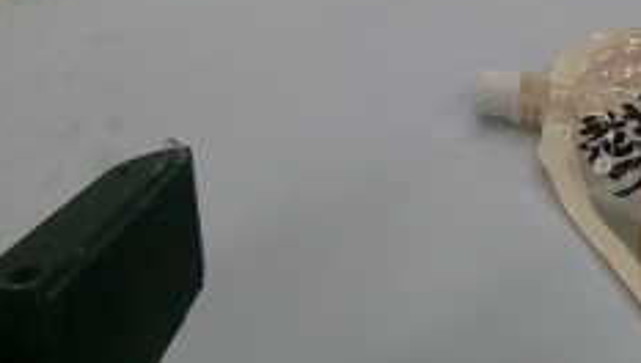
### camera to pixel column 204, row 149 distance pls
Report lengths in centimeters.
25.0cm

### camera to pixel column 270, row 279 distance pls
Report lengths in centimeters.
20.3cm

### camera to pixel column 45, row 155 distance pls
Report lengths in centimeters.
26.7cm

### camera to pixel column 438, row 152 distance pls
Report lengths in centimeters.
22.3cm

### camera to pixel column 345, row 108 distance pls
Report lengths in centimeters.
24.9cm

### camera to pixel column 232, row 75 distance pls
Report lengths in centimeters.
27.7cm

